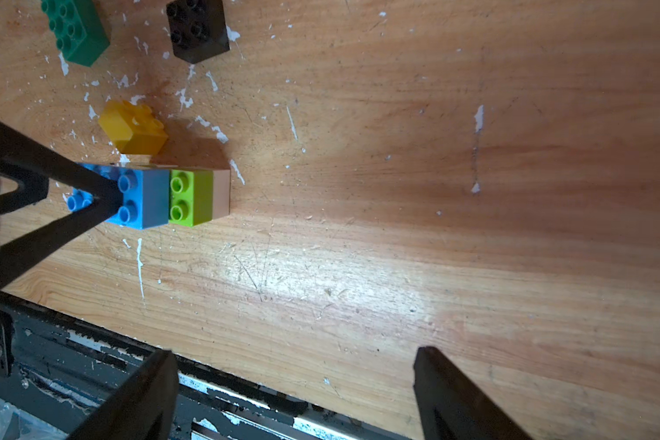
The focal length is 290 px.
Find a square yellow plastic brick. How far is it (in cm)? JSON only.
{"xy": [133, 129], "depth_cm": 20.2}
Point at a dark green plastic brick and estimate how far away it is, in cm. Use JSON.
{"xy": [75, 24], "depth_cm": 22.5}
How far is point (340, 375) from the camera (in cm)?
19.4
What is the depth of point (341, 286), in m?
0.188
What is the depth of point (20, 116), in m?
0.298
